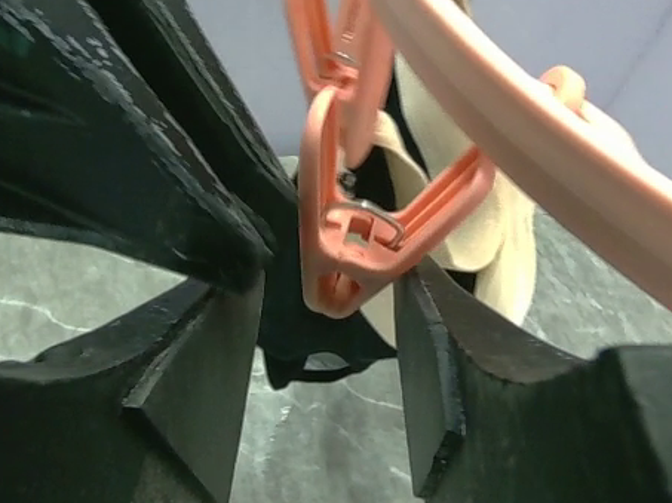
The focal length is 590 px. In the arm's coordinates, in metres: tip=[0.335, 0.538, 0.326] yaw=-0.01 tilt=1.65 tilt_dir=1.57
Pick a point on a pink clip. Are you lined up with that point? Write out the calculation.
Pink clip: at (341, 247)
Going straight down, the gripper lands: below the image
Error right in the image ~ 0.000 m
Error up in the image ~ -0.025 m (as if seen from straight overhead; perspective puts the point's pixel above the landing spot)
Image right, in the arm's axes = (cos(yaw), sin(yaw)) = (cos(-0.01), sin(-0.01)) = (1.000, -0.010)
Image up, in the arm's axes = (-sin(yaw), cos(yaw)) = (0.010, 1.000)
Move = error right * image right + error up * image up = 0.000 * (1.000, -0.010) + (-0.025) * (0.010, 1.000) = (0.000, -0.025) m
Goal = tip + move = (0.335, 0.538) + (0.000, -0.025) = (0.335, 0.513) m
Distance to move = sqrt(0.000**2 + (-0.025)**2) = 0.025 m
Lined up (within 0.02 m)? 0.025 >= 0.02, so no
